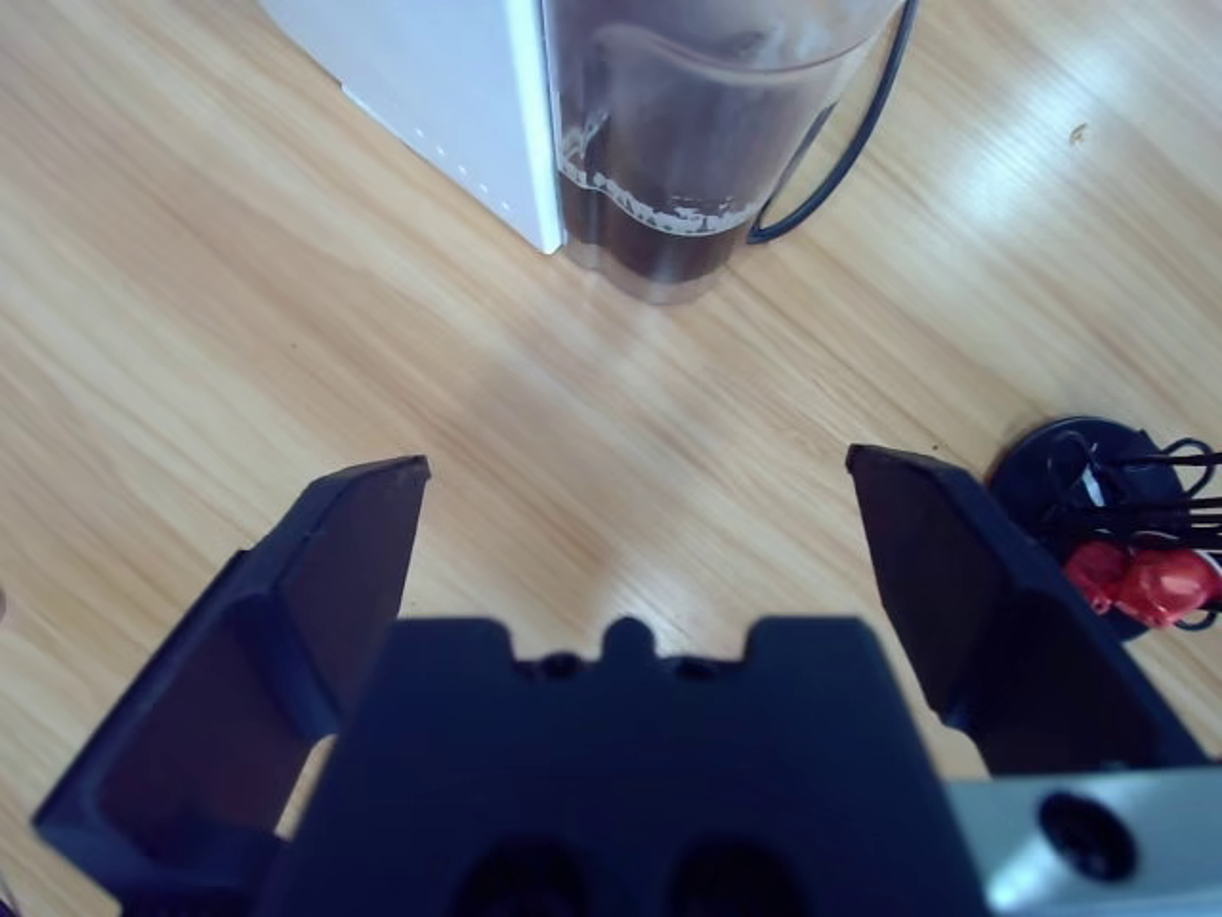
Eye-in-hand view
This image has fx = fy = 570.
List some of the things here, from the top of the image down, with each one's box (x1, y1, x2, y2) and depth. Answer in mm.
- black cable: [747, 0, 918, 245]; 268 mm
- clear plastic cup: [546, 0, 899, 304]; 144 mm
- black wire stand: [987, 416, 1222, 640]; 266 mm
- red object: [1064, 541, 1132, 615]; 233 mm
- red object: [1115, 548, 1222, 629]; 204 mm

